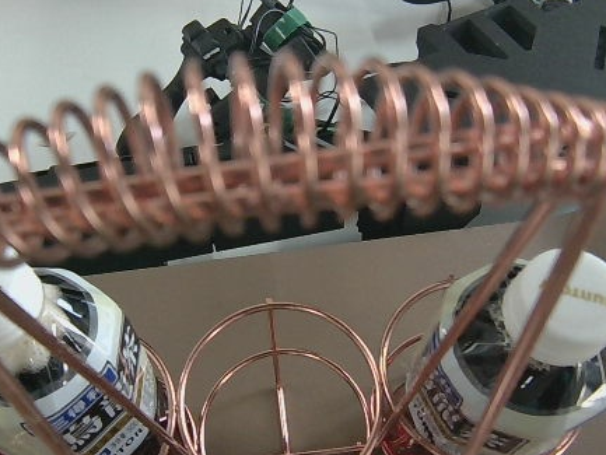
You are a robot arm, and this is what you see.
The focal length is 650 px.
**closer one? the spot at pixel [339, 297] / the spot at pixel [431, 153]**
The spot at pixel [431, 153], I think.

**Of the spot at pixel [468, 48] and the spot at pixel [91, 185], which lies nearer to the camera?**
The spot at pixel [91, 185], I think.

**whether the spot at pixel [263, 167] is farther from the viewer than the spot at pixel [235, 426]
True or false?**
False

**How much is the distance from the spot at pixel [339, 297] to the spot at pixel [431, 153]? A rough figure will do.**
Estimated: 35 centimeters.

**I need the actual distance from the spot at pixel [468, 48] to the spot at pixel [235, 426], not the on-screen one. A rough figure will do.**
Roughly 35 centimeters in a straight line.

**Report the depth value at the spot at pixel [202, 310]. A rough figure will do.**
I'd say 42 centimeters.

